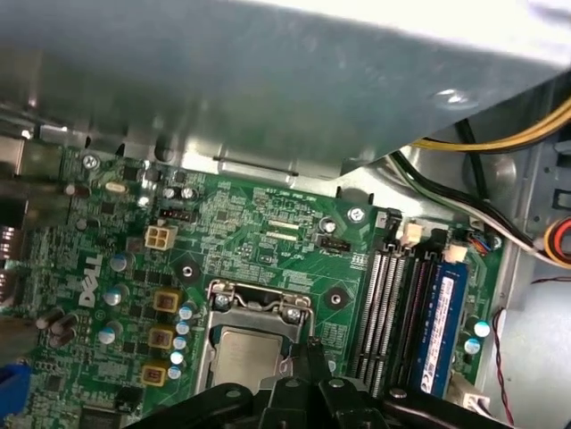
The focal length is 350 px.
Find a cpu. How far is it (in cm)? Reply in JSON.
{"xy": [251, 353], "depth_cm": 17.2}
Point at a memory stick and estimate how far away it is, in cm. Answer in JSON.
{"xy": [446, 323], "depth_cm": 15.5}
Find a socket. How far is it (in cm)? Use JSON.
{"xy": [260, 305], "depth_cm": 17.2}
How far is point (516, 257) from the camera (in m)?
0.188
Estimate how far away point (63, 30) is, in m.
0.050
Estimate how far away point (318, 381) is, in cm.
11.5
